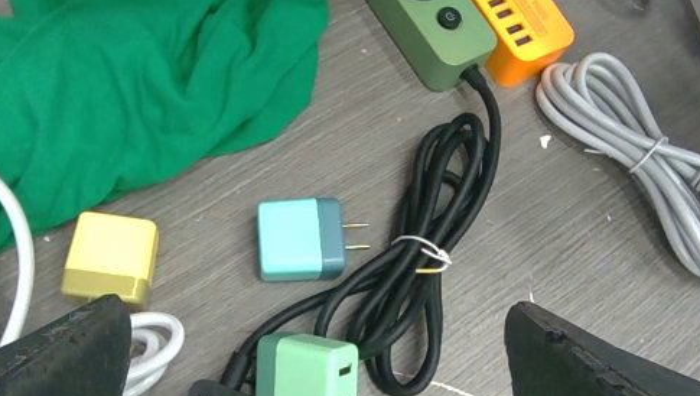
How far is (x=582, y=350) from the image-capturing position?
107 mm

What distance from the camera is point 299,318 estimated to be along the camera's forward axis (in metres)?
0.337

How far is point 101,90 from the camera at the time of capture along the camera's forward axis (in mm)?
323

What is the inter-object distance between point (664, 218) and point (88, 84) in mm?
339

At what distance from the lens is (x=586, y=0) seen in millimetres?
460

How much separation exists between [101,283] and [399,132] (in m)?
0.197

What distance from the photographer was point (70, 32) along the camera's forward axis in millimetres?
333

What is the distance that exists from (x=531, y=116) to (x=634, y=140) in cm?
6.4

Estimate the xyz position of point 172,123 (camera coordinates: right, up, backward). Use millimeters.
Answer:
(-94, 39, -327)

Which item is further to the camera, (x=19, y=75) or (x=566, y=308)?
(x=566, y=308)

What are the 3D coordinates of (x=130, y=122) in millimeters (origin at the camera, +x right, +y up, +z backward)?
(-114, 39, -321)

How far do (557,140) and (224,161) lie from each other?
21.4 cm

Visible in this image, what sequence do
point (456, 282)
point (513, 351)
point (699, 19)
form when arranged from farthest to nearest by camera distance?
point (699, 19)
point (456, 282)
point (513, 351)

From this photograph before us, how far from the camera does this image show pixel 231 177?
36.3 cm

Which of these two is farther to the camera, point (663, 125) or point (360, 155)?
point (663, 125)

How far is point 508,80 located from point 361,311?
0.187 metres

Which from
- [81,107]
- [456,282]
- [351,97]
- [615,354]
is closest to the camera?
[615,354]

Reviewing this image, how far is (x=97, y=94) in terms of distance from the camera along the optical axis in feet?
1.056

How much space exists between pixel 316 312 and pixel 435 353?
0.067 metres

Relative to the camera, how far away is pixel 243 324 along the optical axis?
0.334 metres

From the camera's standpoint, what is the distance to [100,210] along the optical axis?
341 millimetres

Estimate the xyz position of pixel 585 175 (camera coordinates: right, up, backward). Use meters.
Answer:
(0.150, 0.014, -0.407)

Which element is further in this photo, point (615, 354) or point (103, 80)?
point (103, 80)
